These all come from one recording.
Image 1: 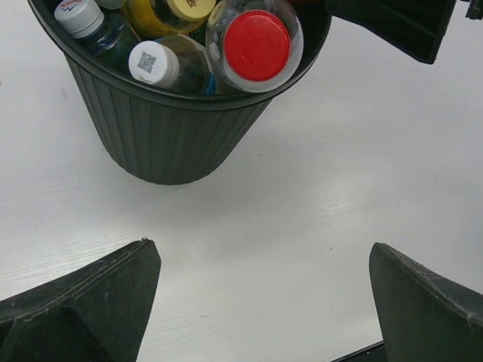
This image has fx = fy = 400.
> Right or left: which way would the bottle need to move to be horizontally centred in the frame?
Right
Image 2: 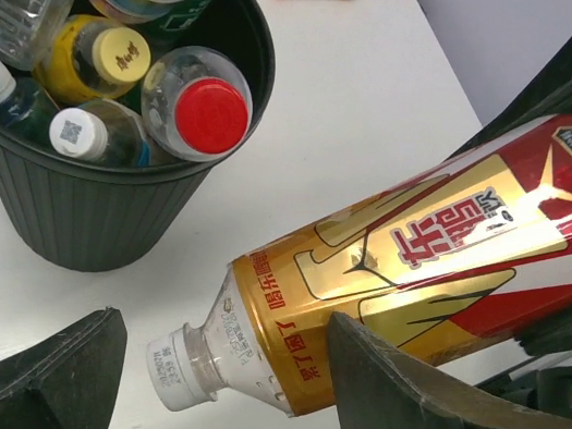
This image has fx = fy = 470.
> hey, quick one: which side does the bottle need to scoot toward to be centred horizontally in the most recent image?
Left
